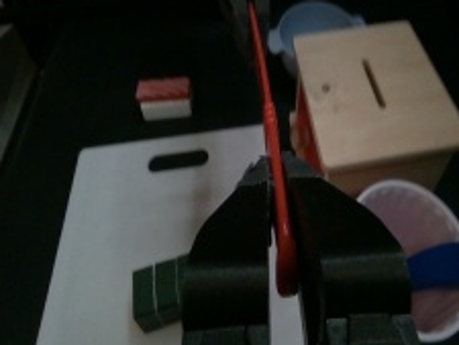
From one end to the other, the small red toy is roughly 69 millimeters.
